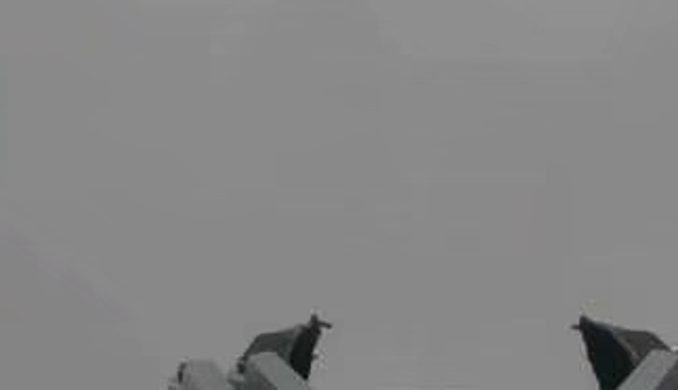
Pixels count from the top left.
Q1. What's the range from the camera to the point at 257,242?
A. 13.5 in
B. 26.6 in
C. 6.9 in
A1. B.

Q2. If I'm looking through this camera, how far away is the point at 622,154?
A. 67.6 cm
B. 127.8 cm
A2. A.

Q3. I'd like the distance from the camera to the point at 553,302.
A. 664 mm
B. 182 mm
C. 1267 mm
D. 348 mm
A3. A.

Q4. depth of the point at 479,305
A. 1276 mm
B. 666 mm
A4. B.

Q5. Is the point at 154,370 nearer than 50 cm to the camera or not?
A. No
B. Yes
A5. A.

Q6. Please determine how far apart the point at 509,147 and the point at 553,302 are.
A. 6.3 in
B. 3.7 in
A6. A.

